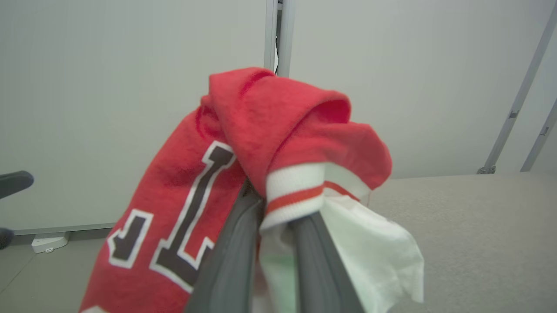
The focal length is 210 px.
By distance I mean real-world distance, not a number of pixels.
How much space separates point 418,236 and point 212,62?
0.60m

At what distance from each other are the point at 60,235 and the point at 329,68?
1.05m

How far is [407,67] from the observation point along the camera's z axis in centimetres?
70.6

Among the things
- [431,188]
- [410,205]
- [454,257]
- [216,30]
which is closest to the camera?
[454,257]

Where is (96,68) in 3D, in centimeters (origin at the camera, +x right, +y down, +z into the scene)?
(-45.4, -22.1, 52.2)

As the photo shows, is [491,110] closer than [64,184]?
No

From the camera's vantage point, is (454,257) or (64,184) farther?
(64,184)

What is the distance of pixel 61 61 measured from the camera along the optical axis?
19.58 inches

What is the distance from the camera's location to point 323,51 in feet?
2.07

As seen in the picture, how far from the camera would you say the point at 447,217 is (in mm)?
355

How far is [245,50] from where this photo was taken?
1.922 feet

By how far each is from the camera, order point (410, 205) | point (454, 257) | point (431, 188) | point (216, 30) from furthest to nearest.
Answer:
point (216, 30) > point (431, 188) > point (410, 205) > point (454, 257)

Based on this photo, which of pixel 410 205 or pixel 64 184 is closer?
pixel 410 205

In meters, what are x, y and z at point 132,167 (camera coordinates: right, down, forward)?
(-0.437, 0.037, 0.644)

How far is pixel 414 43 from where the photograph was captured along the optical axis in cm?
67.4

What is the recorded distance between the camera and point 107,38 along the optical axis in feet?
1.65

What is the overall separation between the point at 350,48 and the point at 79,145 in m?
0.84

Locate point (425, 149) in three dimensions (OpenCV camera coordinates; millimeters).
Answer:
(636, -26, 883)

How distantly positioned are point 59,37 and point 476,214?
0.97 meters

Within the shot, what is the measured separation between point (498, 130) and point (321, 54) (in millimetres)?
965

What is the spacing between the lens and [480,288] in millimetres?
237

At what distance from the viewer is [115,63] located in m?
0.53

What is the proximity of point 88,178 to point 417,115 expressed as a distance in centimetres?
114.4
